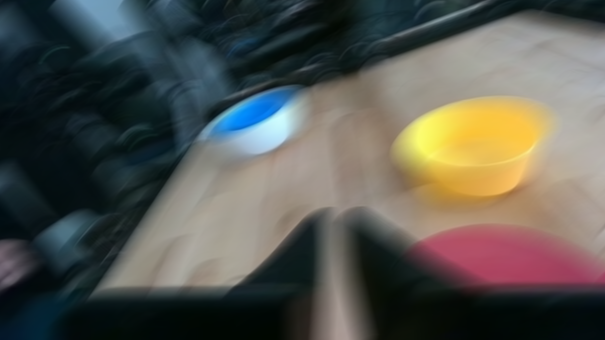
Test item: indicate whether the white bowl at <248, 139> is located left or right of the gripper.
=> Left
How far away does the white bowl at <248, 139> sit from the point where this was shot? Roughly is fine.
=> Approximately 483 mm
